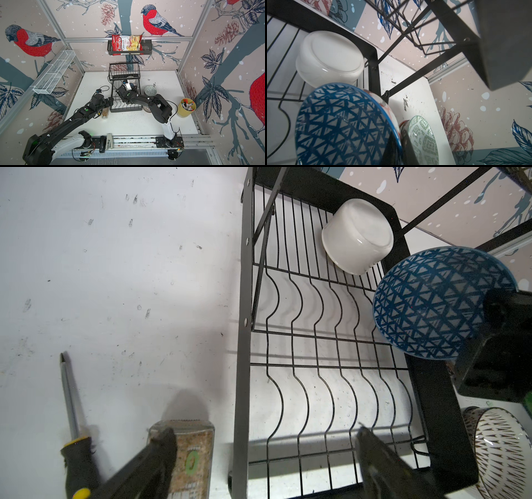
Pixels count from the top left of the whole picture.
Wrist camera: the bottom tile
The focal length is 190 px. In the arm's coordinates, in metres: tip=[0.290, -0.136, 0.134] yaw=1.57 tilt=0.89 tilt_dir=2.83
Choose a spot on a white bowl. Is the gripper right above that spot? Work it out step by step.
White bowl: at (357, 236)
Spot straight below the gripper: (222, 421)
Offset right in the picture: about 0.162 m
Offset up in the picture: about 0.225 m
Picture right, in the arm's axes = (cos(yaw), sin(yaw)) = (cos(1.57), sin(1.57)) = (0.001, 1.000)
Picture up, in the arm's axes = (-sin(yaw), cos(yaw)) = (-1.000, 0.001)
Move = offset right * picture right + offset up * picture up = 0.162 * (0.001, 1.000) + 0.225 * (-1.000, 0.001) = (-0.225, 0.162) m
New position = tip + move = (0.290, -0.136) + (-0.225, 0.162) = (0.065, 0.026) m
Length of the move = sqrt((-0.225)^2 + 0.162^2) = 0.277 m
Lined up (within 0.02 m)? 0.277 >= 0.02, so no
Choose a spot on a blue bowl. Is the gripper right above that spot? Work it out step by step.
Blue bowl: at (437, 302)
Spot straight below the gripper: (222, 421)
Offset right in the picture: about 0.218 m
Offset up in the picture: about 0.115 m
Picture right, in the arm's axes = (cos(yaw), sin(yaw)) = (cos(1.57), sin(1.57)) = (0.001, 1.000)
Picture up, in the arm's axes = (-sin(yaw), cos(yaw)) = (-1.000, 0.001)
Move = offset right * picture right + offset up * picture up = 0.218 * (0.001, 1.000) + 0.115 * (-1.000, 0.001) = (-0.115, 0.218) m
New position = tip + move = (0.290, -0.136) + (-0.115, 0.218) = (0.175, 0.082) m
Length of the move = sqrt((-0.115)^2 + 0.218^2) = 0.246 m
Lined up (within 0.02 m)? 0.246 >= 0.02, so no
